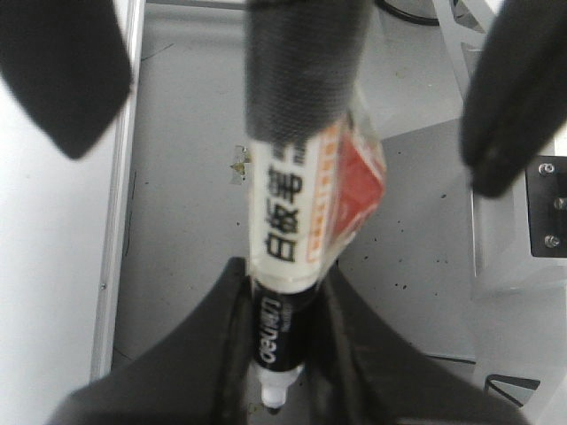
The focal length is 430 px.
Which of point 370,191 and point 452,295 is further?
point 452,295

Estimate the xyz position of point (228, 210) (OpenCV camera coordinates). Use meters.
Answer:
(-0.142, 0.044, 1.095)

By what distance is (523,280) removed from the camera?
1.237 ft

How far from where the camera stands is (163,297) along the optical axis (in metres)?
1.033

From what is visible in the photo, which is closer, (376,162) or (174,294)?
(376,162)

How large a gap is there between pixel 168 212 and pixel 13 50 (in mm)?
1047

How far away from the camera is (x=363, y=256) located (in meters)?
0.763

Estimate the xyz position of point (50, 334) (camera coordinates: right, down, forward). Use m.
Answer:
(-0.171, 0.103, 0.320)

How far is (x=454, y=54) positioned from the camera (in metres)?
0.463

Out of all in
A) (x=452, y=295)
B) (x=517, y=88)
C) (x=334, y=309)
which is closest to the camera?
(x=517, y=88)

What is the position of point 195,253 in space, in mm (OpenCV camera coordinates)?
(-217, 148, 1061)

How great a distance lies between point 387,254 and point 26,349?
51.0 cm

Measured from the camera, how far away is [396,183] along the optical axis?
68.6cm

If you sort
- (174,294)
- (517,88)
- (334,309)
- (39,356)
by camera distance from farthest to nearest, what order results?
(174,294)
(39,356)
(334,309)
(517,88)

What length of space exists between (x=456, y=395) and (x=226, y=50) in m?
1.244

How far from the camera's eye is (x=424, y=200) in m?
0.604

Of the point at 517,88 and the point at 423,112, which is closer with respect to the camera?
the point at 517,88

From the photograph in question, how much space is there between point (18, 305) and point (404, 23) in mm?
1259

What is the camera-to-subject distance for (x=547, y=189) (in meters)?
0.302

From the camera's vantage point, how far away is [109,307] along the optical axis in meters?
0.364

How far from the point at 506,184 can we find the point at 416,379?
38 mm

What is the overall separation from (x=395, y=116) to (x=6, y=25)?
4.019 ft

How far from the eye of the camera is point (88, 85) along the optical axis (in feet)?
0.243
